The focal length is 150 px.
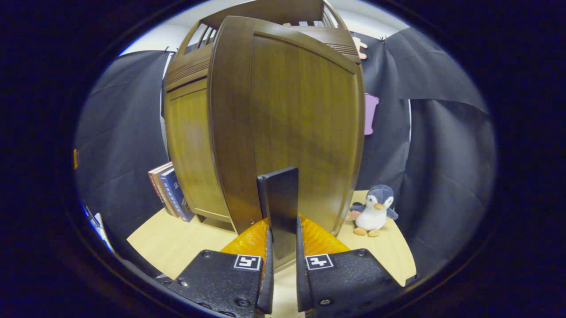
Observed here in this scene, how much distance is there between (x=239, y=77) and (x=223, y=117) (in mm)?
45

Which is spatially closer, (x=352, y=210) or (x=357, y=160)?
(x=357, y=160)

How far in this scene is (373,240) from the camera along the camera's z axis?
1.256ft

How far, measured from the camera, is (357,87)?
0.744 ft

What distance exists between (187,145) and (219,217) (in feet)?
1.027

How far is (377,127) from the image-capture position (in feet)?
2.430

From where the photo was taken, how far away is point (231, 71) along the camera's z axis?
0.093 meters

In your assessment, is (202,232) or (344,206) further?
(202,232)

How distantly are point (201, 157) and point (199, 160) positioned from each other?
1.9cm

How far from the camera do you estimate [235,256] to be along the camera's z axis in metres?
0.062

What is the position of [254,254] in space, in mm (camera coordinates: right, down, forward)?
(-20, 68, 73)

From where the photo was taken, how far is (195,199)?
43.5 cm

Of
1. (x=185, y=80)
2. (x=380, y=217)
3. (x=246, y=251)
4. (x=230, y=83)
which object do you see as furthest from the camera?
(x=380, y=217)

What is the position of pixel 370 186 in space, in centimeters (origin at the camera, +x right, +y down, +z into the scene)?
(62.3, 19.3, 86.5)

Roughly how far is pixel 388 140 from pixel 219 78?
3.315 feet

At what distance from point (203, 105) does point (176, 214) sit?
60.6 centimetres

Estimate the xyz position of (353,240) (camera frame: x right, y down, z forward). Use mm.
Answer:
(265, 334, 410)

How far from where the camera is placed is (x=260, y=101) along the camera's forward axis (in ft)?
0.407

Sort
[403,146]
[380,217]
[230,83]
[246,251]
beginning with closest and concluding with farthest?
[246,251] → [230,83] → [380,217] → [403,146]

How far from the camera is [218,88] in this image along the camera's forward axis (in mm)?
92

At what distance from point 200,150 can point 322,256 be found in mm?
397

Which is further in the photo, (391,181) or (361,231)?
(391,181)

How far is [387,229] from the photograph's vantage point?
410 mm
